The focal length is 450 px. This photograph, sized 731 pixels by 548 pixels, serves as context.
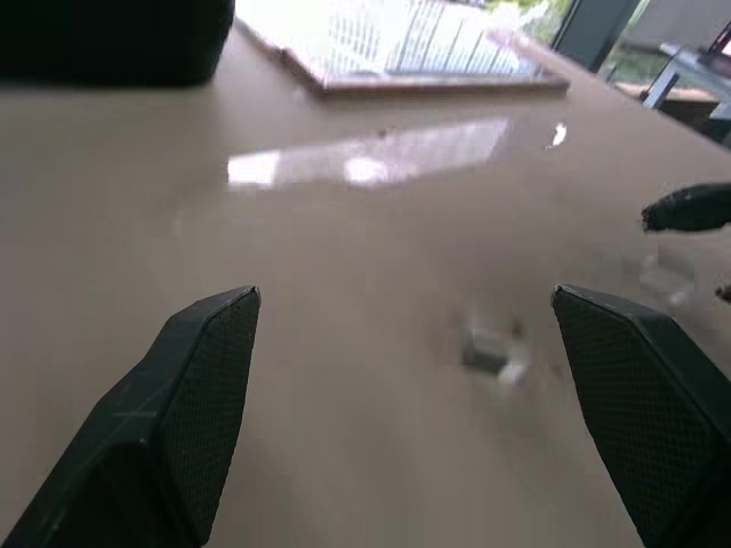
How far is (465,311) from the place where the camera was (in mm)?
239

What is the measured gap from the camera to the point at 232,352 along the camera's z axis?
8.3cm

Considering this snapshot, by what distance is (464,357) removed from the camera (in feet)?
0.705

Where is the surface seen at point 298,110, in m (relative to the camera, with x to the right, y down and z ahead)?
(-0.053, -0.132, 0.358)

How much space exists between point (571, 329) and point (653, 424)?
30 millimetres

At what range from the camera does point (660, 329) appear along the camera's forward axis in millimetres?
72

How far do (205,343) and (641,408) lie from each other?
0.227 feet

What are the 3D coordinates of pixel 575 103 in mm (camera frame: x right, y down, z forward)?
(276, -227, 587)

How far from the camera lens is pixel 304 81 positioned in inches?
15.62

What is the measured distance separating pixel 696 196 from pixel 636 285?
7.6 centimetres

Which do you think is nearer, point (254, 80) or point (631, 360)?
point (631, 360)

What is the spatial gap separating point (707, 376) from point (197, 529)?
0.077 meters

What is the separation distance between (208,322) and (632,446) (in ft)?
0.237

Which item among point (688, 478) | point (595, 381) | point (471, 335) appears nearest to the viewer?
point (688, 478)

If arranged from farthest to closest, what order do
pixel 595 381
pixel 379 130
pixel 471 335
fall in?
1. pixel 379 130
2. pixel 471 335
3. pixel 595 381

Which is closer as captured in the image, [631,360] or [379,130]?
[631,360]

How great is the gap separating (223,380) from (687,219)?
0.279 m

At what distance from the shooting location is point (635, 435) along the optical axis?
0.235 feet

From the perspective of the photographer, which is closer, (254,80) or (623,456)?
(623,456)

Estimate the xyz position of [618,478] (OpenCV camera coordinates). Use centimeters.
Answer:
(4.3, 3.5, 7.6)

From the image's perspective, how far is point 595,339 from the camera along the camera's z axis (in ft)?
0.276

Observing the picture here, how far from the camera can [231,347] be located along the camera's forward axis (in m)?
0.082

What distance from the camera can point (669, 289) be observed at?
31.4cm
